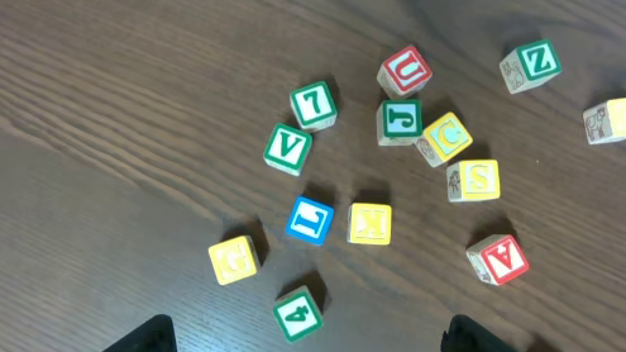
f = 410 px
If the wrist camera were rolled a full turn about its viewing axis before the shot, which side of the pale-yellow-topped cube @ (x=369, y=214) would the pale yellow cube @ (x=473, y=175) appear on, left or right?
Answer: right
Moving the pale yellow cube @ (x=473, y=175) only sideways to close the gap with the pale-yellow-topped cube @ (x=369, y=214), does it go left or right?
Answer: left
